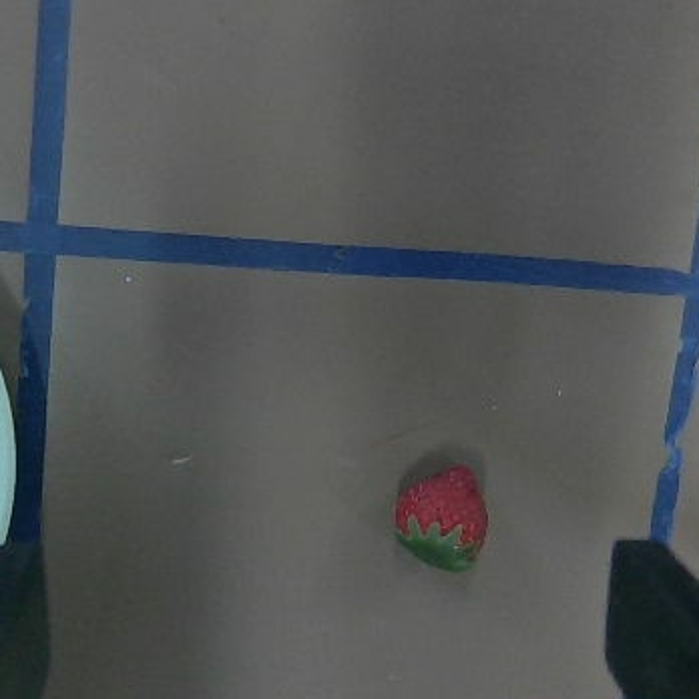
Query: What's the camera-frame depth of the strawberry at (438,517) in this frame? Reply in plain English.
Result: The strawberry at (438,517) sits 31.8 cm from the camera.
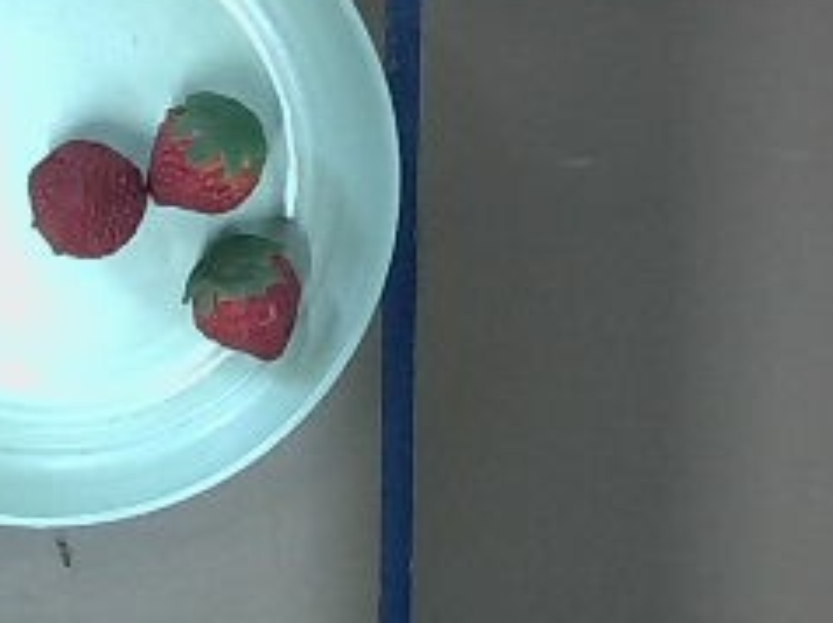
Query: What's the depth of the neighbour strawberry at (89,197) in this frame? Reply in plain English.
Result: The neighbour strawberry at (89,197) sits 43.2 cm from the camera.
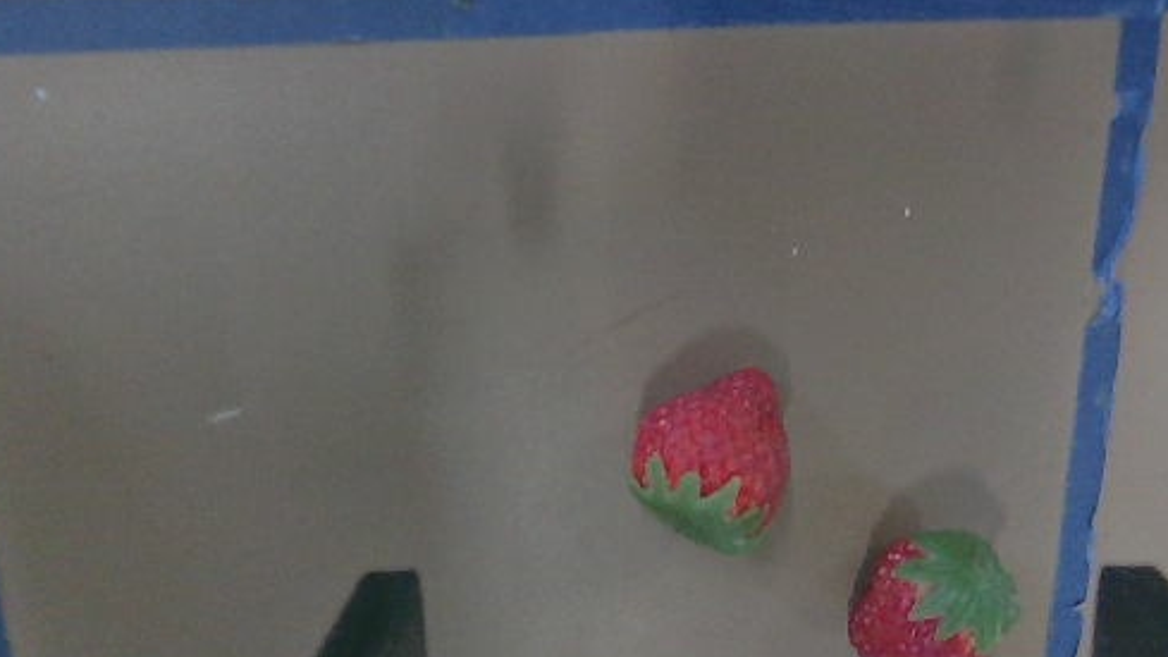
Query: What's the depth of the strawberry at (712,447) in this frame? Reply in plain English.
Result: The strawberry at (712,447) sits 21.5 cm from the camera.
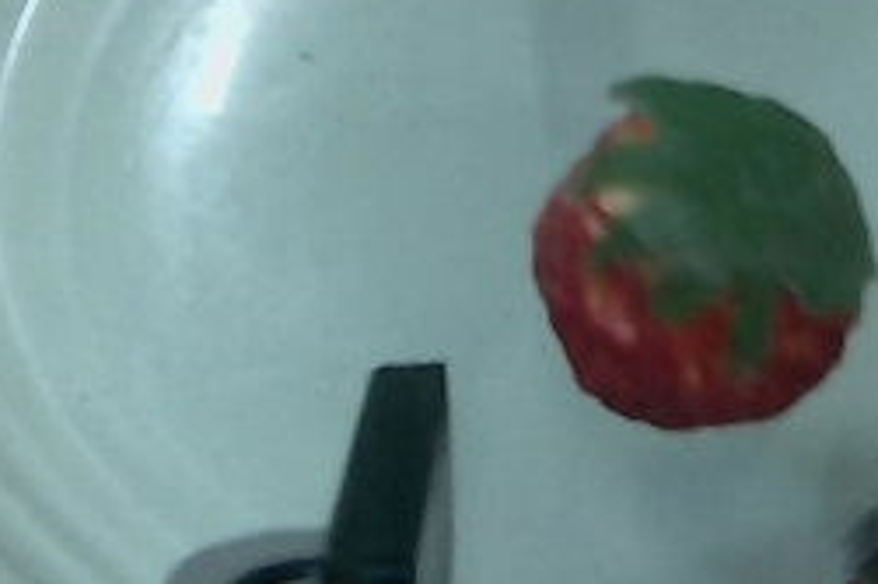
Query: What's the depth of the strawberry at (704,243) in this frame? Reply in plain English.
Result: The strawberry at (704,243) sits 16.6 cm from the camera.
